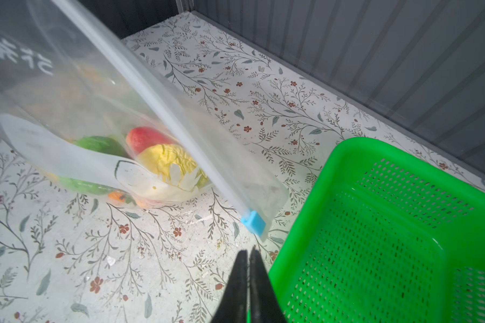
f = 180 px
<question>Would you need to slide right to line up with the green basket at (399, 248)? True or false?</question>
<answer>True</answer>
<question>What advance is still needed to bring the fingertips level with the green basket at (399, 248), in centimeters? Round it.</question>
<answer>About 14 cm</answer>
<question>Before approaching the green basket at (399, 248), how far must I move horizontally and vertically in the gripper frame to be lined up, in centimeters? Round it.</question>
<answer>Right: 25 cm; down: 17 cm</answer>
